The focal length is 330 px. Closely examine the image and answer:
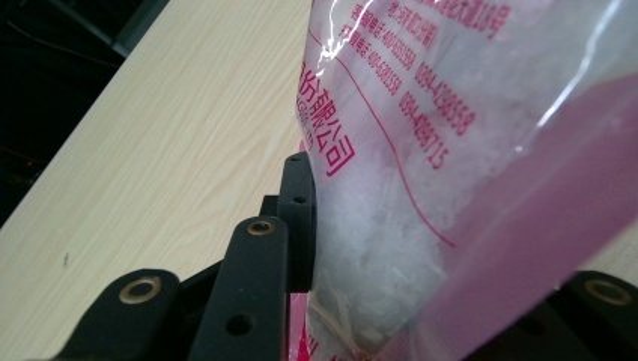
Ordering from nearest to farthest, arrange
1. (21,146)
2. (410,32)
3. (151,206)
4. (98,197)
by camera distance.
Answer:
(410,32), (151,206), (98,197), (21,146)

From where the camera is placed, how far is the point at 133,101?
1.219 feet

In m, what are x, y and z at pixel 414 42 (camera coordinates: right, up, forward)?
(0.022, 0.032, 0.076)

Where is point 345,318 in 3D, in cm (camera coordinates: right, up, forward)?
(0.6, -3.2, 7.6)

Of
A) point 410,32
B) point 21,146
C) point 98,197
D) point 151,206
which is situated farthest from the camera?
point 21,146

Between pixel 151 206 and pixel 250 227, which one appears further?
pixel 151 206

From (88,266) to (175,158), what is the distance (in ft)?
0.389

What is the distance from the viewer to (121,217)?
0.908ft

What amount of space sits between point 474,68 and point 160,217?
0.794 ft

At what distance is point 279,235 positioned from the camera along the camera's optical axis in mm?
73

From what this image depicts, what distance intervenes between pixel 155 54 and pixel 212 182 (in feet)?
0.848

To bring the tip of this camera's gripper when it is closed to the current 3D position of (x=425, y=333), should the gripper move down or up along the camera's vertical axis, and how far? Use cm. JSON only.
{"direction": "down", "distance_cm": 2.7}

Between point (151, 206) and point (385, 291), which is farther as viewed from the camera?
point (151, 206)

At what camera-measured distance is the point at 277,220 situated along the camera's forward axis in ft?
0.258

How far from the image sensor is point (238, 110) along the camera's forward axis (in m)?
0.250

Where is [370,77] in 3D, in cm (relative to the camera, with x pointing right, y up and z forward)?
(1.4, 2.7, 8.6)

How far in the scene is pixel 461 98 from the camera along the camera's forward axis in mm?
63

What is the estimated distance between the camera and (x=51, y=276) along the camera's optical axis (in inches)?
11.84

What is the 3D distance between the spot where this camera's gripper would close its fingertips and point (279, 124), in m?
0.119

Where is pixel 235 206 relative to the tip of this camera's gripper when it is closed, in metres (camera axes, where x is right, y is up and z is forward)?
(-0.063, -0.015, 0.096)

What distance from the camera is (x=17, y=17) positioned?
1152 millimetres

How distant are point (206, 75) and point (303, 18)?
0.106 m

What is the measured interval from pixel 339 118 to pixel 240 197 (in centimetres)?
13.2

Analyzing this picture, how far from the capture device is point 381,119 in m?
0.080

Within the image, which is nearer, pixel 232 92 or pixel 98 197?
pixel 232 92

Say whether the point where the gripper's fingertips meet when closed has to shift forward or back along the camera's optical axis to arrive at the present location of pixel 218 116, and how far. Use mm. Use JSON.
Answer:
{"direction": "forward", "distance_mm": 150}

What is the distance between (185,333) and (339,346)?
0.122ft
